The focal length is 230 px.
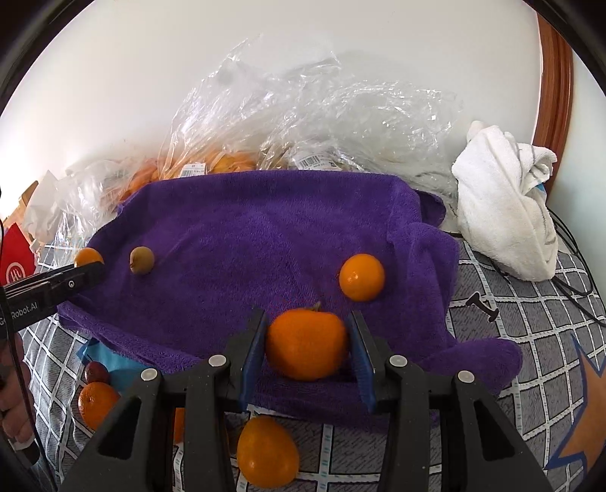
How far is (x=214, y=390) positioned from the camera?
6.3cm

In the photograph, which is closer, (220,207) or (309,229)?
(309,229)

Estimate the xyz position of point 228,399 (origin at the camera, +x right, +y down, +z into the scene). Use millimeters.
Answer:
(-26, 46, 63)

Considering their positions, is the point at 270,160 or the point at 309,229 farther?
the point at 270,160

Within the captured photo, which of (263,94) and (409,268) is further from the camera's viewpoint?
(263,94)

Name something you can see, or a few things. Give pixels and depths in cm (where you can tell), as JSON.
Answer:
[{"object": "purple towel", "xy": [265, 235], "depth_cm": 21.2}, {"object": "stem", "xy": [316, 306]}, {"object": "small brownish-green fruit", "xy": [142, 259], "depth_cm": 17.4}, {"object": "white cloth", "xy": [508, 204]}]

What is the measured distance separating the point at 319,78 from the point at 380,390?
1.153 ft

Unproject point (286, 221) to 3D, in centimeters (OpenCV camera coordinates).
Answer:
(-2.0, -3.5, 22.3)

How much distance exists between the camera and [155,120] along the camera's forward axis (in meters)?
0.31

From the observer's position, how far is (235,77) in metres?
0.24

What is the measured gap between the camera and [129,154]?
353mm

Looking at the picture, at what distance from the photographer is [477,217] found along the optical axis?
0.17 m

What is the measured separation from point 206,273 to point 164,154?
0.885ft

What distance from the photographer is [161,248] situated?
20.8 cm

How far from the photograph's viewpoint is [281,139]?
0.28m

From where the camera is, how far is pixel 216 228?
22.5 centimetres

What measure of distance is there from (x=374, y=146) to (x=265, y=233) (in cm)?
19.1

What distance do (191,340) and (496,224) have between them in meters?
0.26
